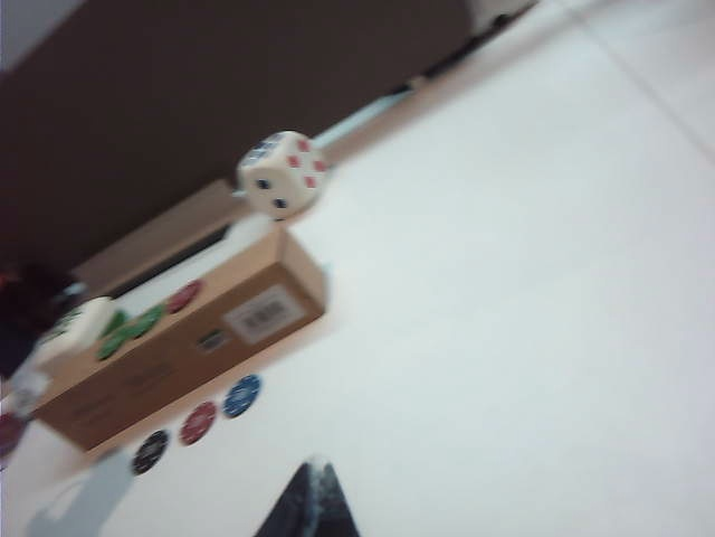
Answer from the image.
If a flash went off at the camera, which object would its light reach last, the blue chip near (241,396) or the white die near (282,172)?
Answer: the white die
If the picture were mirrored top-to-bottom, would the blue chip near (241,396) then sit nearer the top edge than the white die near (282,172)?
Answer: yes
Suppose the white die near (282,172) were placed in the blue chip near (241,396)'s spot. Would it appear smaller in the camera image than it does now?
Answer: no
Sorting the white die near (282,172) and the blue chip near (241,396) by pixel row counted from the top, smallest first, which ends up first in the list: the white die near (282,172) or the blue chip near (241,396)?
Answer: the white die
